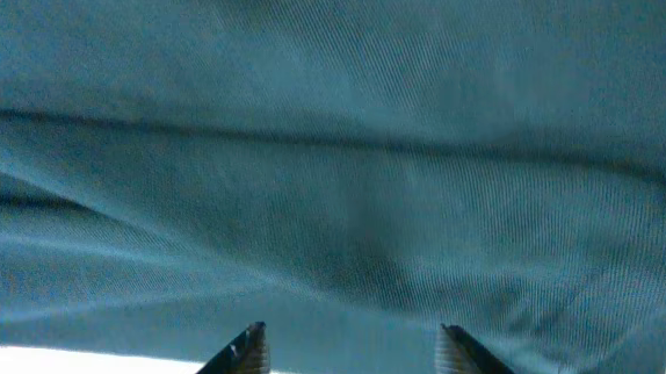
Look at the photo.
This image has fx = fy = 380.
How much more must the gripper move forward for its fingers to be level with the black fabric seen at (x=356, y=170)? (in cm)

approx. 4.3 cm

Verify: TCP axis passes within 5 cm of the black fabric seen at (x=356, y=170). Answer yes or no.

yes

